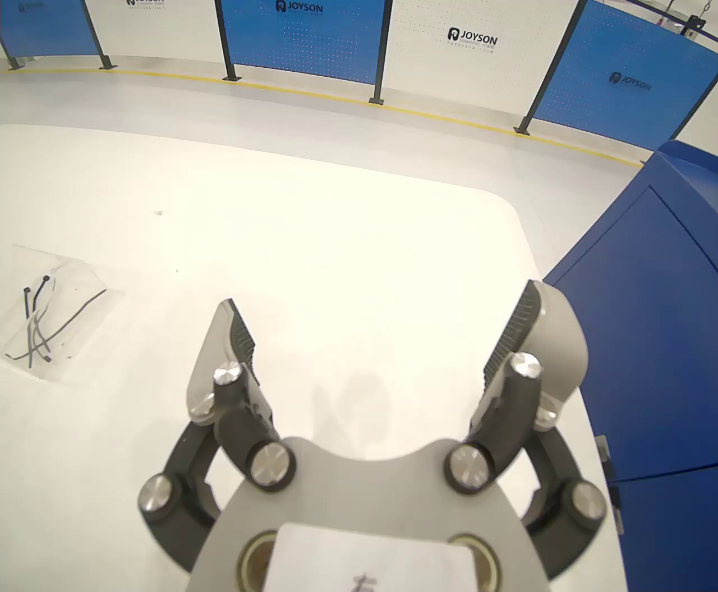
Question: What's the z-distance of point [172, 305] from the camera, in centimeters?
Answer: around 24.5 cm

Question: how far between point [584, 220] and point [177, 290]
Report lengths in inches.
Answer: around 87.7 in

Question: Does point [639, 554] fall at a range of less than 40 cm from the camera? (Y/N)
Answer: Y

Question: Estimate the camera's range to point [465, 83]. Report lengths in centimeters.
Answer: around 232.9 cm

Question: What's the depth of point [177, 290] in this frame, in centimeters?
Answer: around 25.6 cm

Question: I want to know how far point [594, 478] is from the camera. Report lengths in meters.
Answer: around 0.195 m

